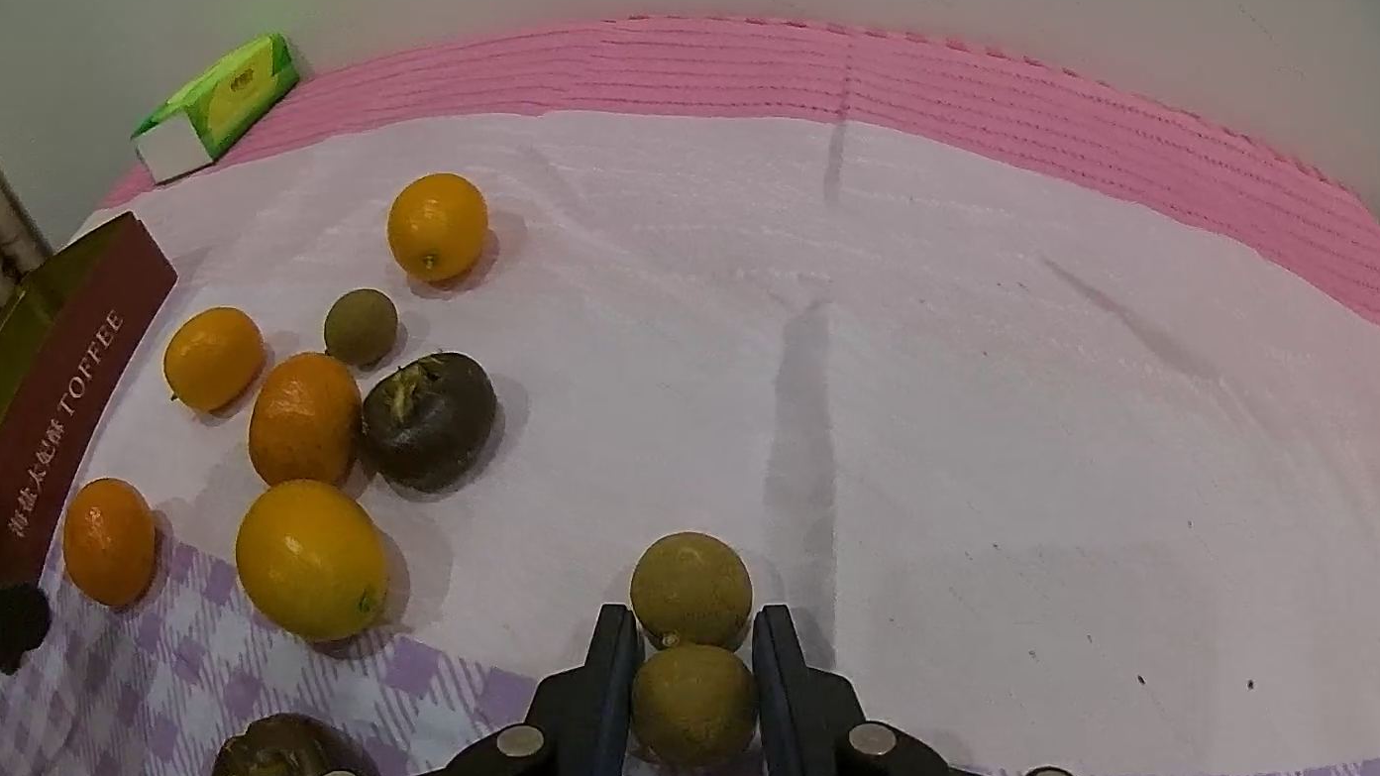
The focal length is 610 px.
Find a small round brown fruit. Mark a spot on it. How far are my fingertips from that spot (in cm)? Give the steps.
Where the fingertips would meet: at (696, 638), depth ≈ 12.9 cm
Small round brown fruit: at (687, 585), depth ≈ 11.3 cm
Forward = object depth - fingertip depth = 11.3 - 12.9 = -1.6 cm
Right of the fingertips ≈ -0.2 cm
Down from the fingertips ≈ -1.5 cm
Straight-line distance = √(forward² + right² + down²) = √((-1.6)² + (-0.2)² + (-1.5)²) = 2.2 cm
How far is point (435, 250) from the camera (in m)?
0.176
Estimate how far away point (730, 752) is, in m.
0.103
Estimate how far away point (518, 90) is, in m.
0.277
